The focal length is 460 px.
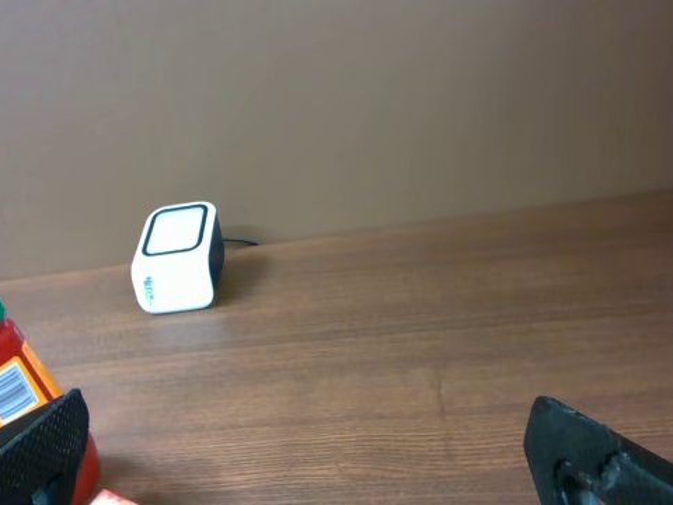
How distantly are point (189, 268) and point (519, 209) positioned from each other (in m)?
0.44

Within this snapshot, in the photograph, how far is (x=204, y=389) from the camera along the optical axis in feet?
1.27

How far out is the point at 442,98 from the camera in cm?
56.3

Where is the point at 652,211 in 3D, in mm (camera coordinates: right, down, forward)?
(384, -51, 576)

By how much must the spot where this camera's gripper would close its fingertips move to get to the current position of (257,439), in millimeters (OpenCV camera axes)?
(-52, 102, 234)

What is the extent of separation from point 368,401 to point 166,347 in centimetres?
21.8

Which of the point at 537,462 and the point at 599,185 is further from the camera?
the point at 599,185

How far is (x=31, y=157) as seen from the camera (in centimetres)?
57.4

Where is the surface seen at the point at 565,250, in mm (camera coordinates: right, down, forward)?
(253, -2, 519)

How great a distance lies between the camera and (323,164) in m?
0.60

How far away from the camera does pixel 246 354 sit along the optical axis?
0.42m

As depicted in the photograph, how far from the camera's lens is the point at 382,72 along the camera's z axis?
0.54m

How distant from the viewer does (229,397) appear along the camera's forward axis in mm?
371

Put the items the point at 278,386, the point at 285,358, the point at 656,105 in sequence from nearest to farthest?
1. the point at 278,386
2. the point at 285,358
3. the point at 656,105

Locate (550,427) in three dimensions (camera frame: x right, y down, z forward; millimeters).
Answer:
(40, 33, 89)

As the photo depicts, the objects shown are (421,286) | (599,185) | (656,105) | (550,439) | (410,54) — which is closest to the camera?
(550,439)

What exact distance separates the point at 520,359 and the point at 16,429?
1.194ft

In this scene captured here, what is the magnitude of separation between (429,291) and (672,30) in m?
0.41

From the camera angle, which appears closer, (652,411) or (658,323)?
(652,411)

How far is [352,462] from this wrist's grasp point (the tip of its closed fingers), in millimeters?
233

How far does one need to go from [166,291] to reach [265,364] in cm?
16.3

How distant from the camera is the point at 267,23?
1.684ft

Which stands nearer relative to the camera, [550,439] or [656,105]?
[550,439]

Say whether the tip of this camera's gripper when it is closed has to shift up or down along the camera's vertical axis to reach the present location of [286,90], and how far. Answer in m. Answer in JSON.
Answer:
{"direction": "up", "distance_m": 0.232}

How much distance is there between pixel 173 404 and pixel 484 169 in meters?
0.47

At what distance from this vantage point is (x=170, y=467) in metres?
0.32

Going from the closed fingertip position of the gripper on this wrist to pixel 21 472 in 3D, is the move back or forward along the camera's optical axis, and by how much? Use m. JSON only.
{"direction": "back", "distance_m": 0.024}
